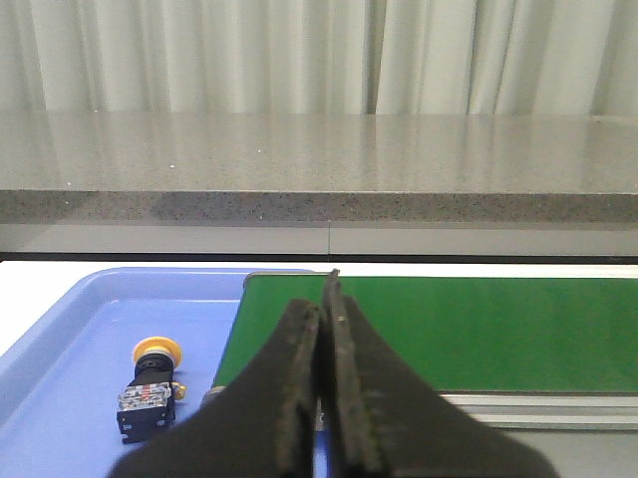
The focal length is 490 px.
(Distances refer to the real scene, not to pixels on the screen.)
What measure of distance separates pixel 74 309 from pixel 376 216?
34.2cm

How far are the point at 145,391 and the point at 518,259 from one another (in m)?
0.466

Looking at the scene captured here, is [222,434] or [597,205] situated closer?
[222,434]

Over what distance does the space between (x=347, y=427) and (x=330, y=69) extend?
108.4cm

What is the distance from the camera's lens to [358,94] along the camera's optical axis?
1.115 meters

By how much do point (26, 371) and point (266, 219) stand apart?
0.295m

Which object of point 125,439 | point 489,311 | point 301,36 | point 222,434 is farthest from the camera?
point 301,36

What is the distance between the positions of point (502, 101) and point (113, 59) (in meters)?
0.874

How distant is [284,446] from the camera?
6.0 centimetres

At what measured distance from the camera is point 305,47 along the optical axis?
107.9 cm

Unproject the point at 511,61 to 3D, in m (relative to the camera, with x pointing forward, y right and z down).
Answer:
(1.069, 0.417, -0.338)

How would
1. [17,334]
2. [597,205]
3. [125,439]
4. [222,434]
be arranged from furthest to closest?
[597,205] > [17,334] > [125,439] > [222,434]

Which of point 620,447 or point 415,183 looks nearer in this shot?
point 620,447

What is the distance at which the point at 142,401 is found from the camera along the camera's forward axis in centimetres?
34.6

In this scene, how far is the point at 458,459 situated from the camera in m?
0.057

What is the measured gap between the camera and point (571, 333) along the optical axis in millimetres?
355

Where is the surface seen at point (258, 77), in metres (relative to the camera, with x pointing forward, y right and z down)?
(1.098, -0.137, -0.313)

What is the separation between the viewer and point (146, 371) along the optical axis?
1.239ft

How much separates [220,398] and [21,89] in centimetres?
128.8

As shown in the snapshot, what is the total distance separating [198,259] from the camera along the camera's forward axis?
0.629 meters

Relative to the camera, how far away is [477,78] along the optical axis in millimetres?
1077

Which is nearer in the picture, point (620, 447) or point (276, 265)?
point (620, 447)

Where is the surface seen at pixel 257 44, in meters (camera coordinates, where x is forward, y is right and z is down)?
(1.074, -0.136, -0.378)
